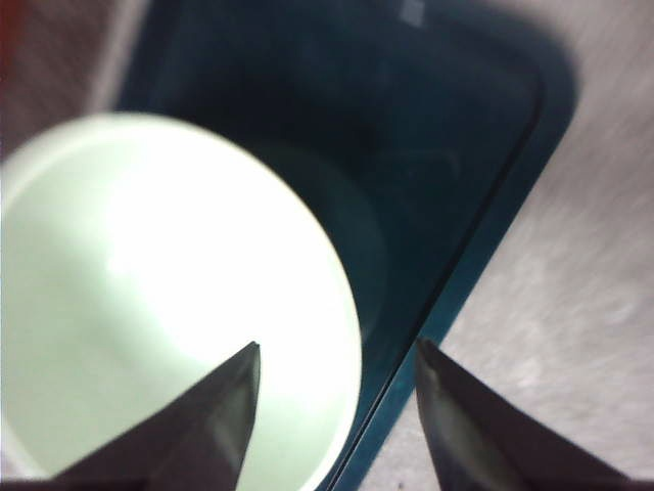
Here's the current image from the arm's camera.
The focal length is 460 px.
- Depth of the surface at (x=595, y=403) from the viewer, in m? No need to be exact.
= 0.18
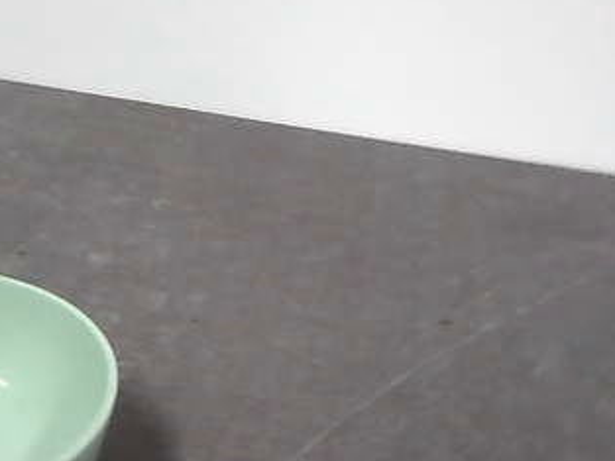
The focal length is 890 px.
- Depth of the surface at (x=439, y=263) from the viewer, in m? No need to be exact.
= 0.53
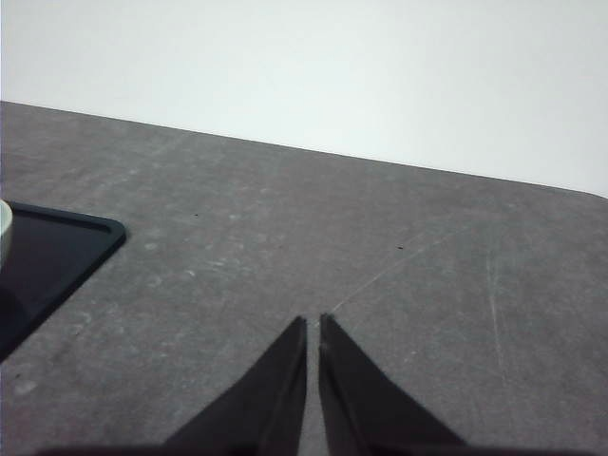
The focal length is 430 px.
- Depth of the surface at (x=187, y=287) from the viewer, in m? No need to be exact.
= 0.36
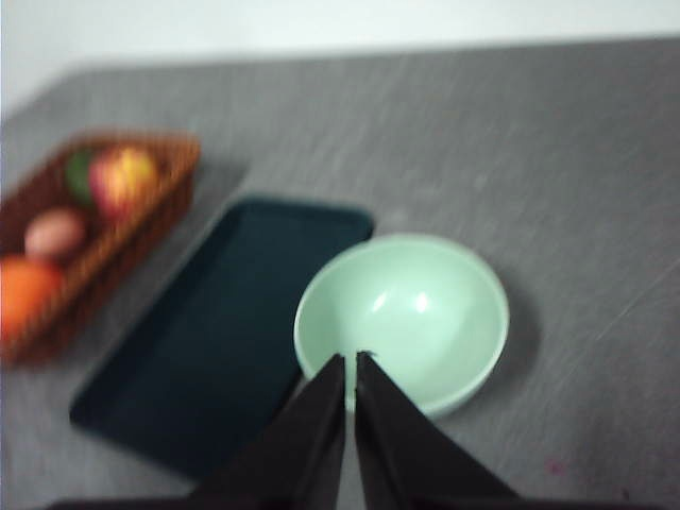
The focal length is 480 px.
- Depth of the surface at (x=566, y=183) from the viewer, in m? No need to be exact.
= 0.44
